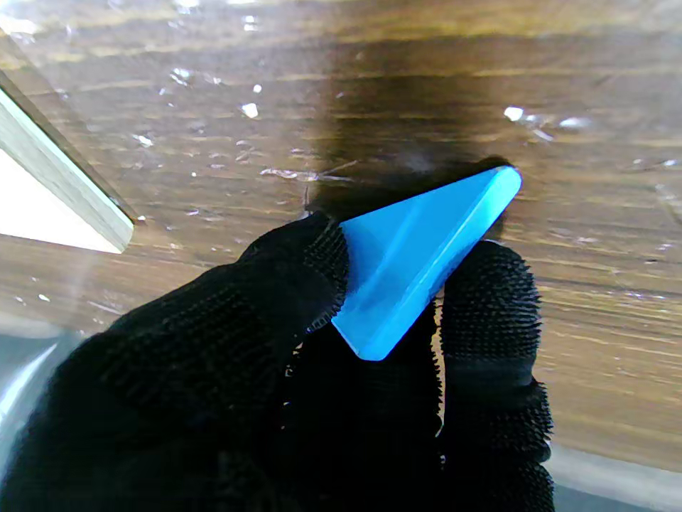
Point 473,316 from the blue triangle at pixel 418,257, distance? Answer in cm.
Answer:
1.8
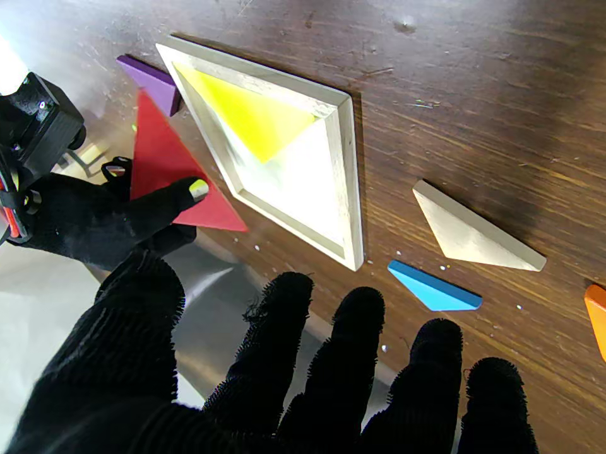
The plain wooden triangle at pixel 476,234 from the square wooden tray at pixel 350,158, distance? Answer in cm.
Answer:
7.9
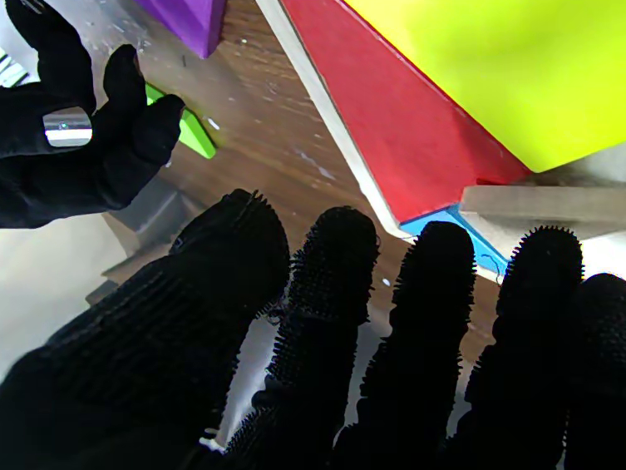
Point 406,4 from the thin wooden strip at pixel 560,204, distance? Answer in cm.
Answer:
6.3
